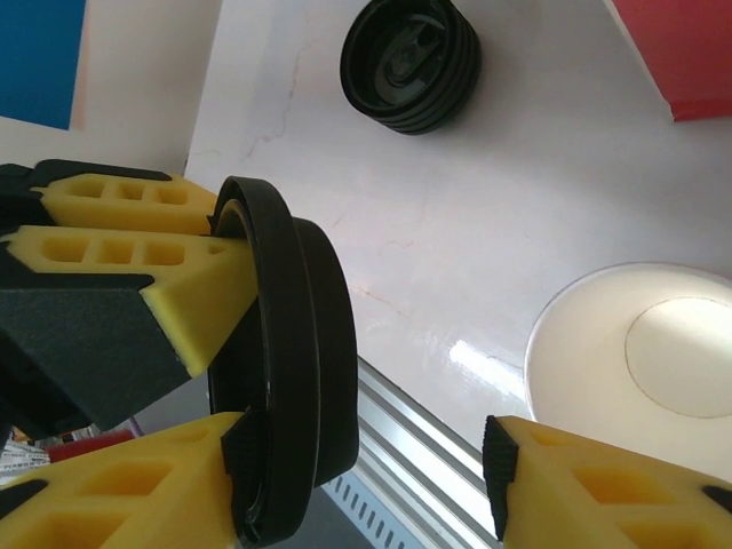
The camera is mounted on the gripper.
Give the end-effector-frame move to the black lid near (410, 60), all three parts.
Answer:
2.8 cm to the right, then 6.6 cm up, then 27.6 cm forward.
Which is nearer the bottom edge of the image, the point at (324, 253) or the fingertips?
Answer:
The fingertips.
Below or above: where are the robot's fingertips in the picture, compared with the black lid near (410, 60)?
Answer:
Below.
